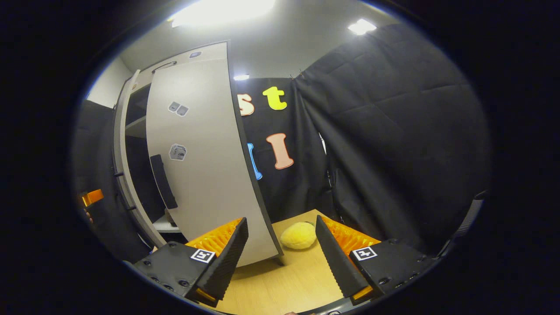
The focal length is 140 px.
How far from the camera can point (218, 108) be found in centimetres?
30.8

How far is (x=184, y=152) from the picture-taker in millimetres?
272

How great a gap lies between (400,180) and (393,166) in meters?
0.101

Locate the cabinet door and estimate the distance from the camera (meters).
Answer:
(205, 162), 0.298 meters

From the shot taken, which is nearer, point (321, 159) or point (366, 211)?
point (366, 211)

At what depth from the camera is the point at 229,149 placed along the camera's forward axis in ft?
1.068

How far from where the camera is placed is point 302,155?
1225 millimetres

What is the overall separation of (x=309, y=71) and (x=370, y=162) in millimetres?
1033

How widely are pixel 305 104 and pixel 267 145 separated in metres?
0.580

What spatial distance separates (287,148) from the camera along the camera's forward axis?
1.177 meters

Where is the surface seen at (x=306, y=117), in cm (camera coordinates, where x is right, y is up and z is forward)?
(23.3, 45.4, 120.7)

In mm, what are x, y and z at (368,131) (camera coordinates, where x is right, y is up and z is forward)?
(502, 188, 674)

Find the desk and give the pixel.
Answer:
(284, 275)

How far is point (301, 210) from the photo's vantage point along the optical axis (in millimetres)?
1176

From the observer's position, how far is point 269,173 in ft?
3.558

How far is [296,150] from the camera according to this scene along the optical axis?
1214 millimetres

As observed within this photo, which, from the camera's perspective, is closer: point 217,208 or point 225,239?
point 225,239

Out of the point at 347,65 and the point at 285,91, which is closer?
the point at 347,65

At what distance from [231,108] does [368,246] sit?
0.393 m
